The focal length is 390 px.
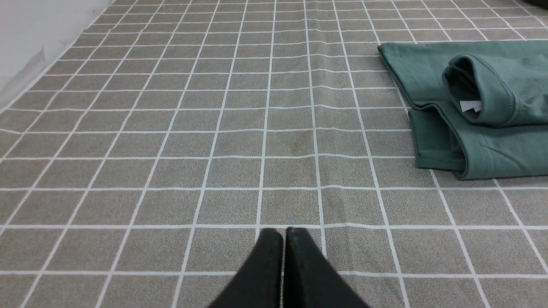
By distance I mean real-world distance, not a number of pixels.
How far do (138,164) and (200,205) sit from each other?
0.08 metres

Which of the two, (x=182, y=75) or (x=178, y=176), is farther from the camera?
(x=182, y=75)

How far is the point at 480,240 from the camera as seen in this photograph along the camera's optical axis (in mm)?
271

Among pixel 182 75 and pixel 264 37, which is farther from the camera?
pixel 264 37

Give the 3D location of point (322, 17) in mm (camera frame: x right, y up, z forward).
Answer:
(71, 214, 586)

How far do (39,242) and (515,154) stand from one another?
1.192 feet

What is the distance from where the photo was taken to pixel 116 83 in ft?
1.48

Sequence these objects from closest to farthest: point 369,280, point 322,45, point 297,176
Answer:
point 369,280 < point 297,176 < point 322,45

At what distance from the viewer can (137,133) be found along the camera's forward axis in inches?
14.87

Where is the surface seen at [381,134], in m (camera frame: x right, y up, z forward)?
(0.100, 0.024, 0.366)

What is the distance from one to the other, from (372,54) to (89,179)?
354 millimetres

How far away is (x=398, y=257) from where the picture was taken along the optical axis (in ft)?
0.86

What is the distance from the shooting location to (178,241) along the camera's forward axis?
0.28 m

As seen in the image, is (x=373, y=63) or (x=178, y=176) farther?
(x=373, y=63)

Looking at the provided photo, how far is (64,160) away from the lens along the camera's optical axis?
349 mm

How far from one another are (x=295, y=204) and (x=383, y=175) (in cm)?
8.1

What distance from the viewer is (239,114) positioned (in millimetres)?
399

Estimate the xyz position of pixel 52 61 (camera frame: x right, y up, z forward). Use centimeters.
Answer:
(-28.5, 12.5, 49.7)

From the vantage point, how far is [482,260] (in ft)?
0.85

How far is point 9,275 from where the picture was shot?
0.26 m

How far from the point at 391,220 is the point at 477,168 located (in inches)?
3.16

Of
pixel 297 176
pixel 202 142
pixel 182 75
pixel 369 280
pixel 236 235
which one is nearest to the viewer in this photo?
pixel 369 280

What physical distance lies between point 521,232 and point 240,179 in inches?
8.34
